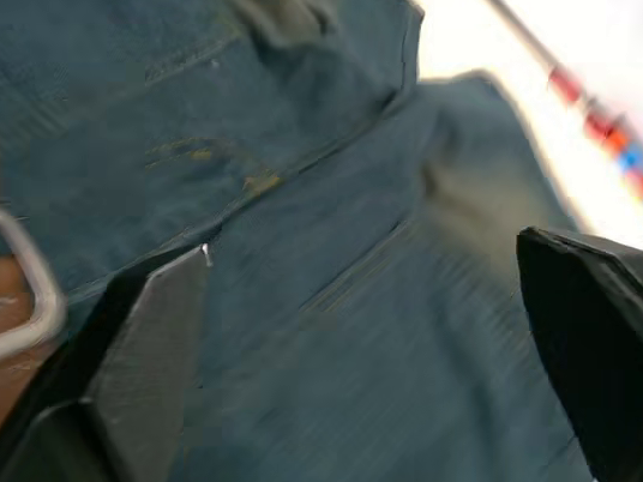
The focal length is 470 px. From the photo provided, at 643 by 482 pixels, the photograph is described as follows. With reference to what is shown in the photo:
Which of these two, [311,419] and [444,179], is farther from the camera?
[444,179]

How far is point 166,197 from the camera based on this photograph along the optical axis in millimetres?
198

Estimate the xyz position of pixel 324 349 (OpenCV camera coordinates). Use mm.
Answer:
(1, 46, 202)

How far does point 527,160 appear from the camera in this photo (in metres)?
0.381

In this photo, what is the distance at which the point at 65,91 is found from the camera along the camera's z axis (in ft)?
0.653

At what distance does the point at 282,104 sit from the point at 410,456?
0.188m

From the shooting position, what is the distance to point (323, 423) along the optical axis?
0.613ft

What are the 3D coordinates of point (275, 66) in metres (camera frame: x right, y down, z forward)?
(-0.027, -0.101, 0.272)

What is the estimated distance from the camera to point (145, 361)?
7.1 centimetres

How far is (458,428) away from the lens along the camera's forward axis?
21.8cm

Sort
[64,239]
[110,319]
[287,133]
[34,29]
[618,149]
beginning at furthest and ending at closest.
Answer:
[618,149], [287,133], [34,29], [64,239], [110,319]

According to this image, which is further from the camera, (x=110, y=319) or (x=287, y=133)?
(x=287, y=133)

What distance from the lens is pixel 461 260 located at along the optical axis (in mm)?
271

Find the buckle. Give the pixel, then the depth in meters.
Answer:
(13, 296), 0.137 meters

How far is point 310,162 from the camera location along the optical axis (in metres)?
0.245

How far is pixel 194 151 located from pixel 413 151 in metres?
0.133

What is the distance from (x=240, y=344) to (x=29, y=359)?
72 mm

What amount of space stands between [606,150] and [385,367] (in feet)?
1.471
